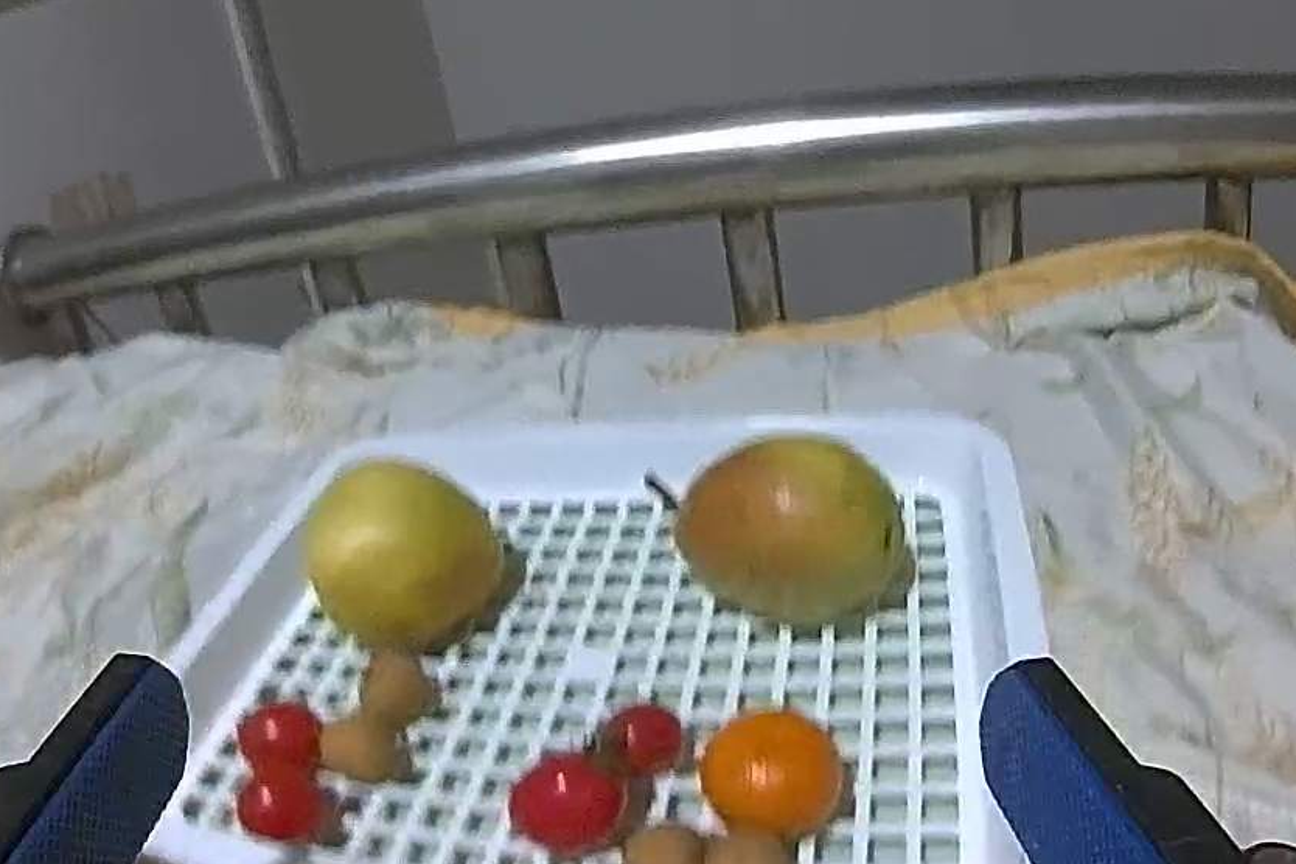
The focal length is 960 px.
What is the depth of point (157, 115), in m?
0.995
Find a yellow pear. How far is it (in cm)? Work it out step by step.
Position in the image: (404, 549)
Opposite edges: (333, 480), (468, 634)
Apparent size = sqrt((468 - 333)**2 + (634 - 480)**2) = 205 px
True size ~ 7.9 cm
Distance = focal length * true size / apparent size = 960 * 7.9 / 205 = 37.0 cm
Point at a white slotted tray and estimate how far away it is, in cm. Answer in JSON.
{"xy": [1010, 580], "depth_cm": 29.7}
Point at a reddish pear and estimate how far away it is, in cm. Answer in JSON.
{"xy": [793, 549], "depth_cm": 30.7}
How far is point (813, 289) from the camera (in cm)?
157.1
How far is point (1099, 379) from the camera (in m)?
0.404
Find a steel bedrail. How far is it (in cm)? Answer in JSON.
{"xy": [738, 153], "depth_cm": 50.3}
